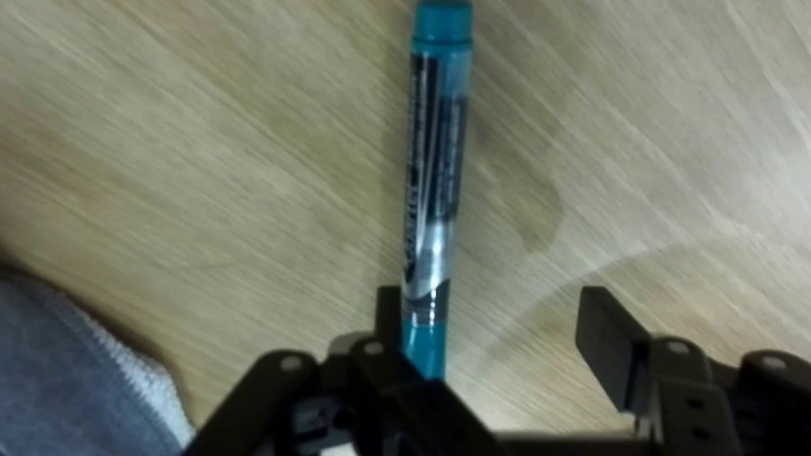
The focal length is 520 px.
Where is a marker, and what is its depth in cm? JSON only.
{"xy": [431, 179], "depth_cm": 13.9}
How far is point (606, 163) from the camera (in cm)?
15.8
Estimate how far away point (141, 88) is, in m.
0.144
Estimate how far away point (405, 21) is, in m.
0.135
